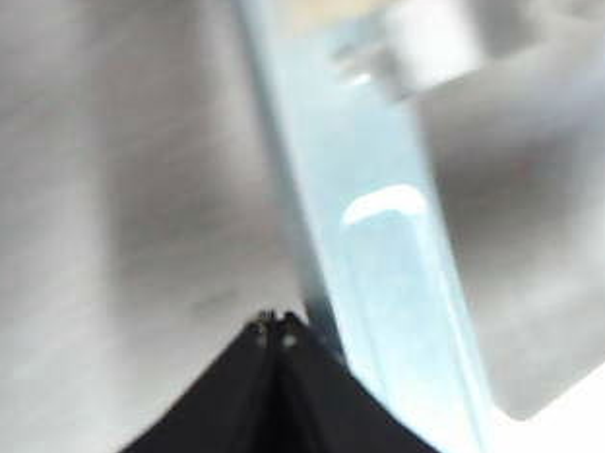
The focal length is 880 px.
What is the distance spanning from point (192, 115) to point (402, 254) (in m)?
0.057

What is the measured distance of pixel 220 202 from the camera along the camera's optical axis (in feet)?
0.674

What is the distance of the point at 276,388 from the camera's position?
4.36 inches

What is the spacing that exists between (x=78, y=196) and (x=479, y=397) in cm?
9.8

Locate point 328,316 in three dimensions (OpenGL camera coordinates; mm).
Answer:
(5, -16, -162)

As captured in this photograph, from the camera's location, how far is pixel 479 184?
261 millimetres

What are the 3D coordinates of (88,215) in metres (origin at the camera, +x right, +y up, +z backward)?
(-0.044, 0.002, -0.178)

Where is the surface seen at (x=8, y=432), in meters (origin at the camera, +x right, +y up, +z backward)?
(-0.056, -0.039, -0.170)

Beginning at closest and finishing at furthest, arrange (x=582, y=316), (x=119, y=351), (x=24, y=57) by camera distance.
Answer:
(x=24, y=57) → (x=119, y=351) → (x=582, y=316)

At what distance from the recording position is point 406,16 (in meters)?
0.187

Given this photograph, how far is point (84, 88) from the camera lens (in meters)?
0.174

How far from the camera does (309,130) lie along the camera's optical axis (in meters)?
0.161

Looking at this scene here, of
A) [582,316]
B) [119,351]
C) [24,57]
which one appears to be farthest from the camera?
[582,316]

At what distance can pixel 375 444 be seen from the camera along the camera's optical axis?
9.2 centimetres

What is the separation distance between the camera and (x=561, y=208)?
0.289 meters

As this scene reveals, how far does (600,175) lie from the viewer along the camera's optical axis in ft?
1.005

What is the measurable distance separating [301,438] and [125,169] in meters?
0.099

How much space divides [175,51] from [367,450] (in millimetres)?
122

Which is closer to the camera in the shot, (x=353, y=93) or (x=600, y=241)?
(x=353, y=93)

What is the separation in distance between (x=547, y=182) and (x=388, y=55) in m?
0.123

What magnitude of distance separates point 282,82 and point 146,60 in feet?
0.138

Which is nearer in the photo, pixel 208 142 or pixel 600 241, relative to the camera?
pixel 208 142

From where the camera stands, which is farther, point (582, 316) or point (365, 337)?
point (582, 316)
